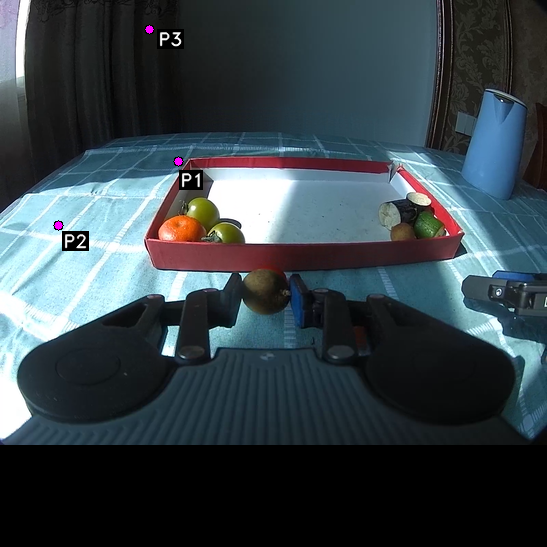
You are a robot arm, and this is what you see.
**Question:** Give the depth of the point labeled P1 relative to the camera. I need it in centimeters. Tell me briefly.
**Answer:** That's 43.5 centimetres.

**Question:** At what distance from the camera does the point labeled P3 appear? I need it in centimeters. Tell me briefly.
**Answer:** Estimated at 84.6 centimetres.

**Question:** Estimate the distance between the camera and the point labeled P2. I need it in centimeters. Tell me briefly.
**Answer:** About 25.3 centimetres from the camera.

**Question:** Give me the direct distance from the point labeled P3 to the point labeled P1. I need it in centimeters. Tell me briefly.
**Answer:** Just about 94.9 centimetres.

